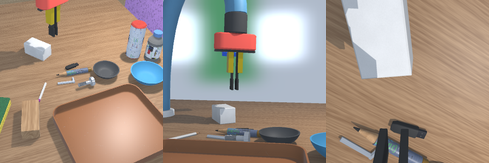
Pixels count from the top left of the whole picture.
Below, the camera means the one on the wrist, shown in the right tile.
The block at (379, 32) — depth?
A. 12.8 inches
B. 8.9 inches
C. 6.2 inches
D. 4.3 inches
C
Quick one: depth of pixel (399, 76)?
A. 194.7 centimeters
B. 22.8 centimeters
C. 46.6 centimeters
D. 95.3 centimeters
B
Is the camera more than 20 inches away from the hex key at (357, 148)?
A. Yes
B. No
B
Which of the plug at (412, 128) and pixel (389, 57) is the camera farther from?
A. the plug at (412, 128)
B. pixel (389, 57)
A
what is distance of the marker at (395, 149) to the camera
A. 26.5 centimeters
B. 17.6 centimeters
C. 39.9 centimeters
A
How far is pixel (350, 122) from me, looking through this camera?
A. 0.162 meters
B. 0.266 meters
B
